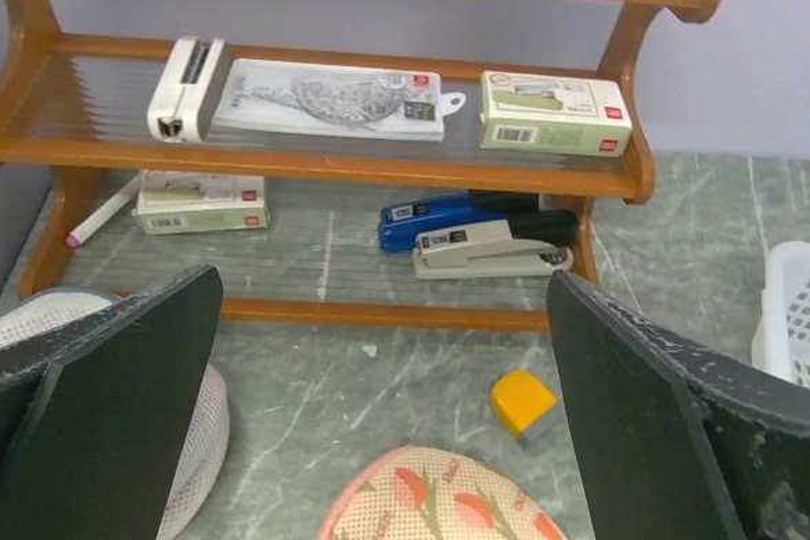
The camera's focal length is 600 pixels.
1. the small yellow block located at (524, 405) how wide
1. 1.1 centimeters
2. 5.1 centimeters
3. 2.3 centimeters
4. 11.1 centimeters
2
